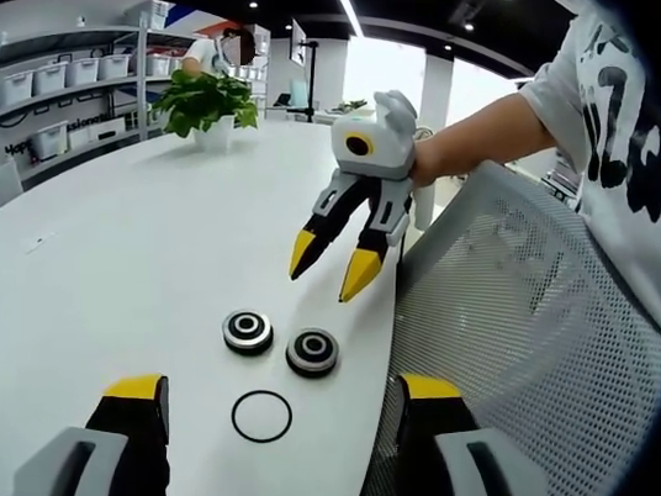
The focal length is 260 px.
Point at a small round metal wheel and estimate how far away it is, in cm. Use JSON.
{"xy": [246, 328], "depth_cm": 21.5}
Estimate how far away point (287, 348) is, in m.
0.205
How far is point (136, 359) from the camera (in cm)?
19.4
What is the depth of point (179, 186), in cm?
52.8
